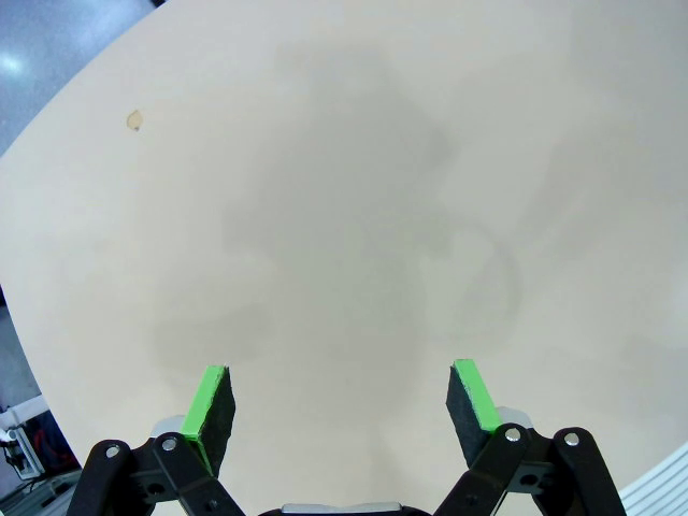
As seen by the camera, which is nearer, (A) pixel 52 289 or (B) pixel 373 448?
(B) pixel 373 448

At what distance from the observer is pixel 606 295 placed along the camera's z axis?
0.808 ft

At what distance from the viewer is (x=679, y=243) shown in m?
0.234

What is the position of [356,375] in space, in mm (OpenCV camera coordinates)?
(10, 80, 273)

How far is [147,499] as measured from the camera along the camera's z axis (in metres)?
0.088

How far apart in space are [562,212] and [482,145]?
76 millimetres

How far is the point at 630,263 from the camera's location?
0.242 meters

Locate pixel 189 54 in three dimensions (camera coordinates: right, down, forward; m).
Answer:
(-0.128, -0.176, 0.277)

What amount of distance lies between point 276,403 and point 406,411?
0.098 meters

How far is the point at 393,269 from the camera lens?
0.872 feet

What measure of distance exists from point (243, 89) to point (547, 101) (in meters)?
0.230

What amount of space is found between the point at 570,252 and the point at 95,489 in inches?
11.58

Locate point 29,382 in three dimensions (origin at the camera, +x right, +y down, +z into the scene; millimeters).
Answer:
(-1315, 495, 1203)

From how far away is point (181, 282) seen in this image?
0.287 metres

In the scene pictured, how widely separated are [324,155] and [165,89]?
153 millimetres

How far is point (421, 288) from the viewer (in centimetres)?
26.4

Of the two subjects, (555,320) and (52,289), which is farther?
(52,289)

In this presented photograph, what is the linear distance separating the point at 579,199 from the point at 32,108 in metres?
2.031

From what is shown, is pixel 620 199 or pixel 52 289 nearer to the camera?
pixel 620 199

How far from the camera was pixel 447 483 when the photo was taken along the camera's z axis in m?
0.269

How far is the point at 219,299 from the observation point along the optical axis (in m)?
0.283
